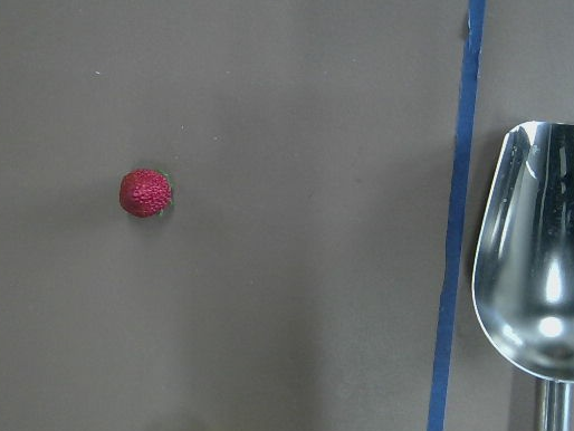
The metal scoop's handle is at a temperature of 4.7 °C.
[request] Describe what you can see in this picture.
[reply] A small red berry-like object sits on a plain grey surface, with a blue strip and a shiny metal scoop on the right.
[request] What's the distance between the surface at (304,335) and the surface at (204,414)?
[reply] 88 mm
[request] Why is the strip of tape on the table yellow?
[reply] The strip on the table is actually blue, not yellow.
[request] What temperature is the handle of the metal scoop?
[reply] The handle of the metal scoop is at 4.7 °C.
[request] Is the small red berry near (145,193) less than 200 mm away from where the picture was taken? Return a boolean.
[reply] false
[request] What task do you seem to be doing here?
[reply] I may be about to pick up the small berry-like object, possibly to put it in the metal scoop.
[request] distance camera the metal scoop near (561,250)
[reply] 301 mm
